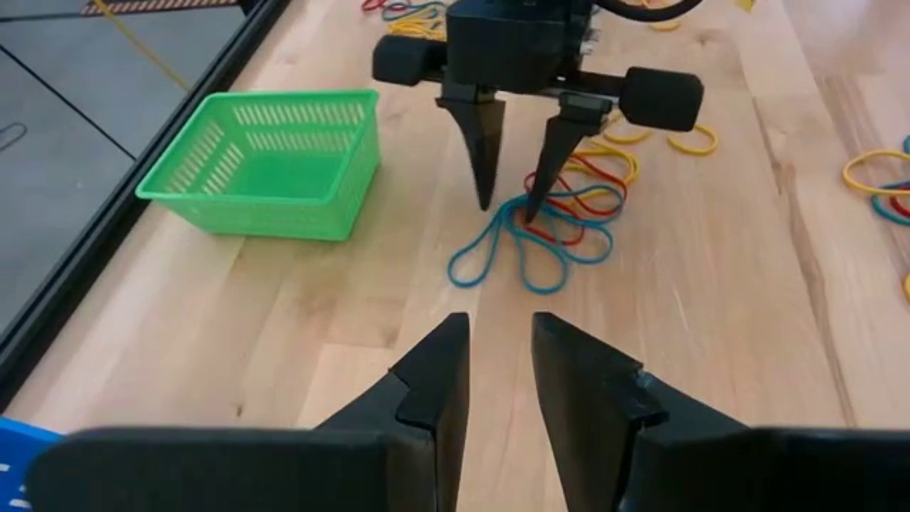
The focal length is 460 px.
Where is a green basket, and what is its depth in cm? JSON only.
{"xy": [263, 169], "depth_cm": 39.1}
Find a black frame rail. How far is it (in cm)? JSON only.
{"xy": [33, 329], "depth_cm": 31.3}
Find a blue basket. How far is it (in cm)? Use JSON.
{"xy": [26, 440], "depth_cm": 22.7}
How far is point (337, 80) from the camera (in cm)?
45.6
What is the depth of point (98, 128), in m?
2.02
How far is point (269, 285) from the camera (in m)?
0.32
